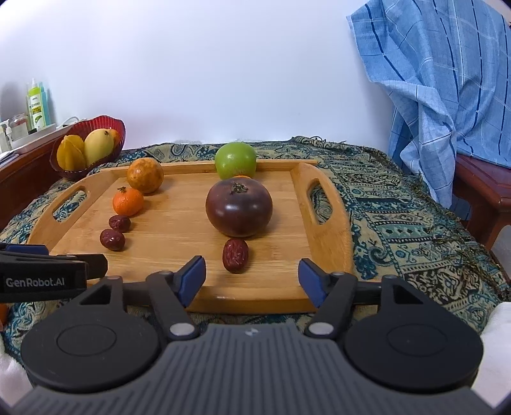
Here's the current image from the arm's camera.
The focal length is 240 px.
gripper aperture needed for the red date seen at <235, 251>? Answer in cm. Around 2.2cm, I'd say.
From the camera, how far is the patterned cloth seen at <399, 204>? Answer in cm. It's about 29.9cm away.
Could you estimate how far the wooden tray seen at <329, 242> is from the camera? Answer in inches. Somewhere near 7.8in.
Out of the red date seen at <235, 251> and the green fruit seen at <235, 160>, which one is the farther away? I think the green fruit.
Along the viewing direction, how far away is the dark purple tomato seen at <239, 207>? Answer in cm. Maybe 21.3cm.
